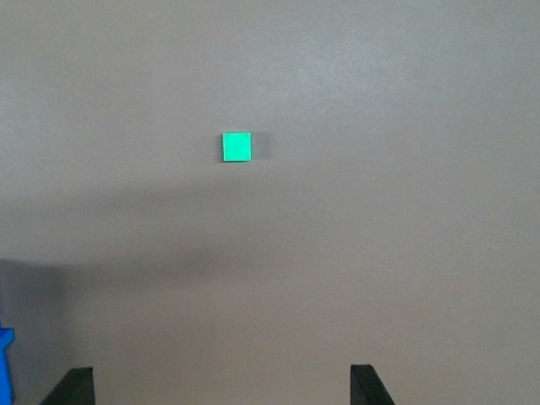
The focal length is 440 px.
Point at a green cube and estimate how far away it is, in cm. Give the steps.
Pixel: (237, 143)
Edges: (237, 132), (237, 161)
Size in the image = 161 - 132 = 29 px
Physical size ≈ 3.7 cm
Depth = focal length · physical size / size in the image = 440 · 3.7 / 29 = 56.1 cm
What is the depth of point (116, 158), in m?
0.593
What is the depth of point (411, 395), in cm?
65.9
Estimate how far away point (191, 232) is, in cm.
61.2
